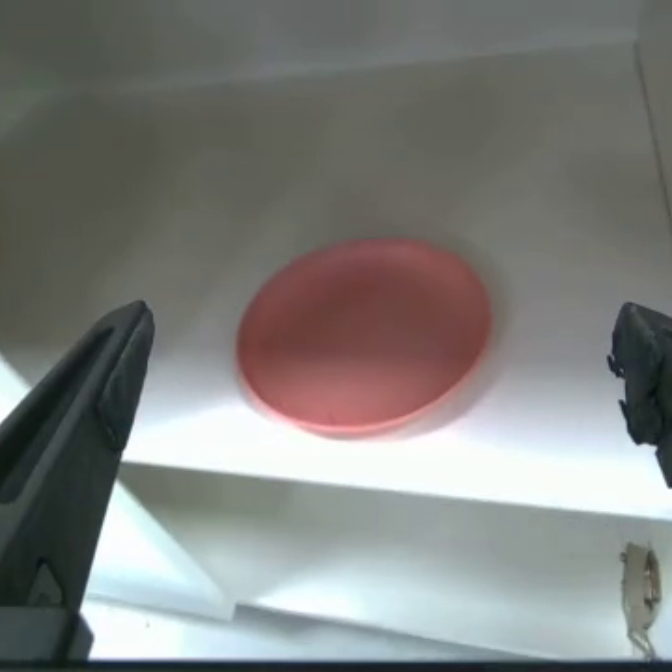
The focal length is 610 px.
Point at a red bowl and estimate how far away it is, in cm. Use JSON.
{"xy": [363, 333], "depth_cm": 40.1}
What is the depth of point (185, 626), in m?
0.721
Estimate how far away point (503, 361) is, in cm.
37.7
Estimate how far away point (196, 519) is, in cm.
66.7
